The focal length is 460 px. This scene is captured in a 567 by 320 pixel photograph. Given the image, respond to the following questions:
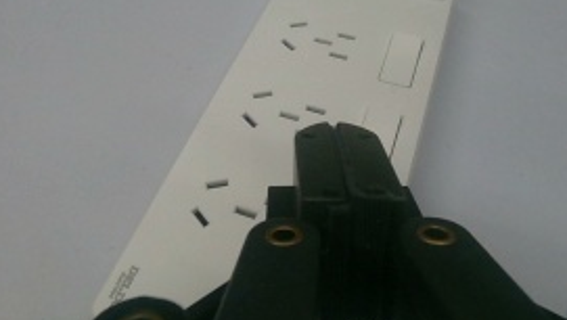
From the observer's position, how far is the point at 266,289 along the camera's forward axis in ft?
0.200

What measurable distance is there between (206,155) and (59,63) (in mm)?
117

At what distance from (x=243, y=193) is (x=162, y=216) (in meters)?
0.030

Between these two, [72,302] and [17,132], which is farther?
[17,132]

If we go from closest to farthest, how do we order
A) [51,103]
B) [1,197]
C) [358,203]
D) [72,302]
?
[358,203]
[72,302]
[1,197]
[51,103]

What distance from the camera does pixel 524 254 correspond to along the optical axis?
0.575 ft

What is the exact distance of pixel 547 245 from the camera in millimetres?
177

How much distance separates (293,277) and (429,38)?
16.9 cm

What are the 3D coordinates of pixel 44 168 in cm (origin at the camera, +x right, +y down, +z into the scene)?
(-10.6, 0.4, 20.2)

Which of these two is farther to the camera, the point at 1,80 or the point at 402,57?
the point at 1,80

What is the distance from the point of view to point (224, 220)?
16.1cm

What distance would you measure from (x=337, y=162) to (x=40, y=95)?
7.53 inches

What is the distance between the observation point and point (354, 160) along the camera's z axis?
0.089 meters

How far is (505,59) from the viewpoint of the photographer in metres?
0.228

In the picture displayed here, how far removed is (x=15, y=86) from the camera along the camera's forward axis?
228 millimetres

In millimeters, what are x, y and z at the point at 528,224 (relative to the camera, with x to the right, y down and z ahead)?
(97, 26, 181)

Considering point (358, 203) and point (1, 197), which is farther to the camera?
point (1, 197)

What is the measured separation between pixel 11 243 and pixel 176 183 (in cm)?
7.5

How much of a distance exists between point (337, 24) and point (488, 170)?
0.307 ft

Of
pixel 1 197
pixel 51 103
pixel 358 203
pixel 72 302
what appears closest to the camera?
pixel 358 203

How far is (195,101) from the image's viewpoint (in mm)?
220

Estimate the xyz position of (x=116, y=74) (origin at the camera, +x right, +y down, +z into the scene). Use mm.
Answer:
(-86, -44, 230)

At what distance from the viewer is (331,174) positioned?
8.5cm
